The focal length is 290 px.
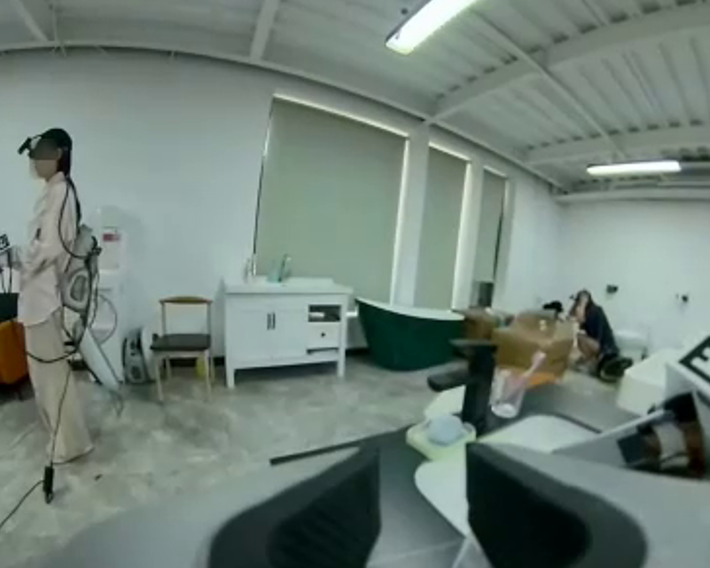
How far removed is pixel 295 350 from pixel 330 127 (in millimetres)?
2112

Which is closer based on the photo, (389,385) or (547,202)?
(389,385)

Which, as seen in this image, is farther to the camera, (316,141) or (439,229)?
(439,229)

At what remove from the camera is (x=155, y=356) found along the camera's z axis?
183.0 cm

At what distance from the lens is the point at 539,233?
160.27 inches

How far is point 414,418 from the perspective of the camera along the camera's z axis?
6.048 ft

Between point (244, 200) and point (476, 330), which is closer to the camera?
point (244, 200)

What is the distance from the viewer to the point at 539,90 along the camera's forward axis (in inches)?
84.57

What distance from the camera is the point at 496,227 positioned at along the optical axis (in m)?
3.812

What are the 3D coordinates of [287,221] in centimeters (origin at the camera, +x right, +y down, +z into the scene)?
(-62.8, -57.7, 274.4)

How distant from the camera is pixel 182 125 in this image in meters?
2.218

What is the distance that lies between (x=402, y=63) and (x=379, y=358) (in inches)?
107.18

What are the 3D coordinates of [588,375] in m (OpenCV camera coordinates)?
(2.648, 1.058, 2.641)

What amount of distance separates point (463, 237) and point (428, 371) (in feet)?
5.985

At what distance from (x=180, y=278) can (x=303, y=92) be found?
1990 millimetres

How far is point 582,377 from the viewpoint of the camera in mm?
2611

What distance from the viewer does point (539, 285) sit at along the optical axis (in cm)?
421.8
